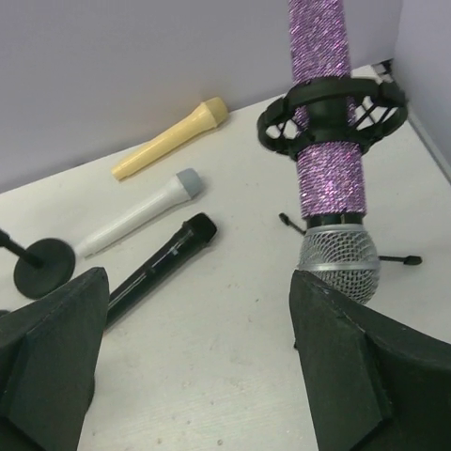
Input: To line up the gripper with the mic at (329, 145), which way, left or right, should the mic at (329, 145) be moved in the camera's view?
Output: Left
Input: Would the black microphone at (195, 234) need a longer hook than the mic at (329, 145) to pull it in to the camera?
Output: Yes
Input: A horizontal line sweeps down the photo from the top edge. Which of the black microphone at (195, 234) or the mic at (329, 145) does it touch first?
Output: The mic
Input: If this photo were mirrored left-to-right, would the mic at (329, 145) then appear to the right of the black microphone at (195, 234)?
Output: No
